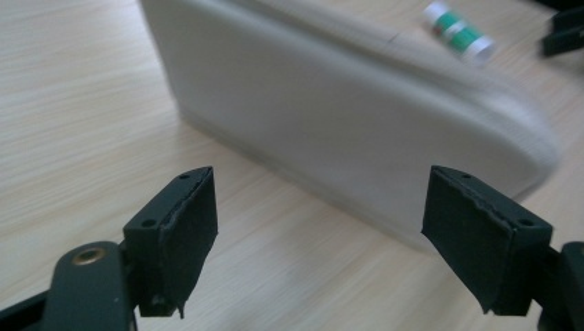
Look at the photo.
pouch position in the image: (358, 116)
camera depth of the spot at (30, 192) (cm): 17.8
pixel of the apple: Not in frame.
